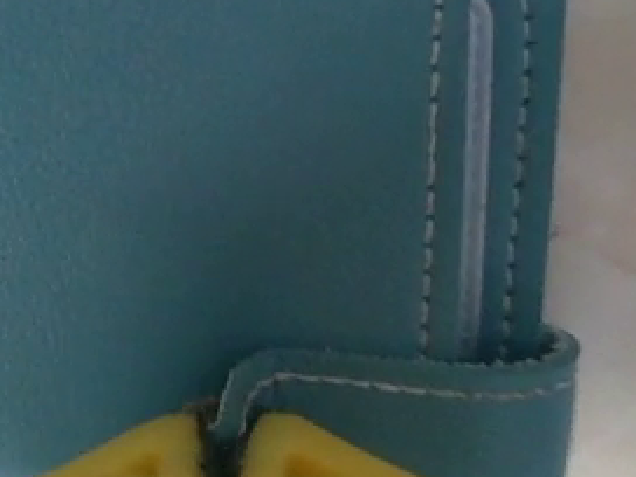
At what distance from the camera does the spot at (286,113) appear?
8.6 cm.
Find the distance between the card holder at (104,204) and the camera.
8.7 cm.
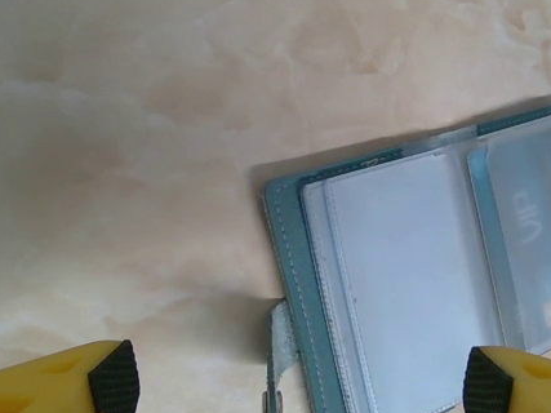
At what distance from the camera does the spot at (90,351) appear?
8.7 cm.
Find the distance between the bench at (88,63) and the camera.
14.8 cm.
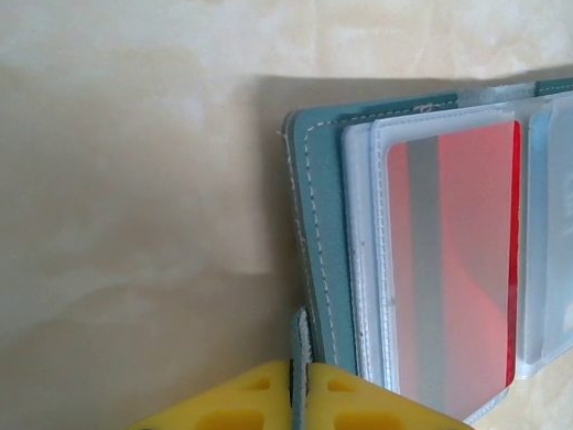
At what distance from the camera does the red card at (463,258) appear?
11.3 cm.
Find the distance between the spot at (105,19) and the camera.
7.4 cm.
